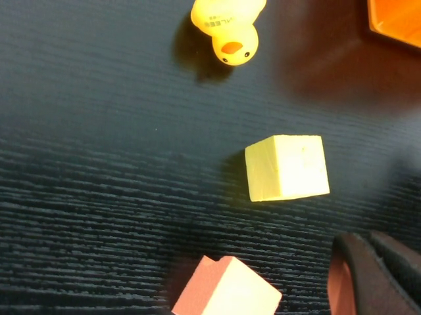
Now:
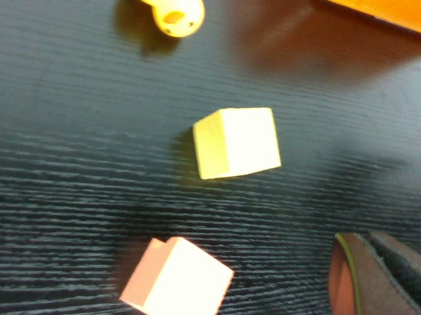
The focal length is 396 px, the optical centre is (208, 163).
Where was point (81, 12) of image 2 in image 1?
[148, 42]
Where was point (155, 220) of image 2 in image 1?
[206, 238]
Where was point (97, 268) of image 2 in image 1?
[152, 280]
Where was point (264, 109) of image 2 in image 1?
[315, 137]
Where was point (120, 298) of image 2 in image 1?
[172, 311]
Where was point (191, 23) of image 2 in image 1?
[247, 53]
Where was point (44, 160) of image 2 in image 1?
[109, 175]
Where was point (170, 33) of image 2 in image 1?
[227, 62]
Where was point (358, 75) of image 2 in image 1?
[405, 107]
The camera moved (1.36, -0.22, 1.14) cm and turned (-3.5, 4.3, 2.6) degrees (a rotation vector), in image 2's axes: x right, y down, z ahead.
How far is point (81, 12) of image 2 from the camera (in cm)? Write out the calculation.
Match in image 1: (148, 42)
Lens distortion: small
With the camera's turn undone = (148, 42) rotated by (3.5, -4.3, -2.6) degrees = (109, 17)
Disparity in x = 109 - 81 = 28 px
Pixels from centre = 109 - 208 = -99 px
Depth = (focal length * move right - pixels from centre * move ahead) / disparity = (396 * 1.36 - (-99) * 1.14) / 28 = (538.56 - (-112.86)) / 28 = 651.42 / 28 = 23.3 cm
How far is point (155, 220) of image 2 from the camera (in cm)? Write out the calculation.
Match in image 1: (206, 238)
Lens distortion: small
With the camera's turn undone = (206, 238) rotated by (3.5, -4.3, -2.6) degrees = (179, 214)
Disparity in x = 179 - 155 = 24 px
Pixels from centre = 179 - 208 = -29 px
Depth = (focal length * move right - pixels from centre * move ahead) / disparity = (396 * 1.36 - (-29) * 1.14) / 24 = (538.56 - (-33.06)) / 24 = 571.62 / 24 = 23.8 cm
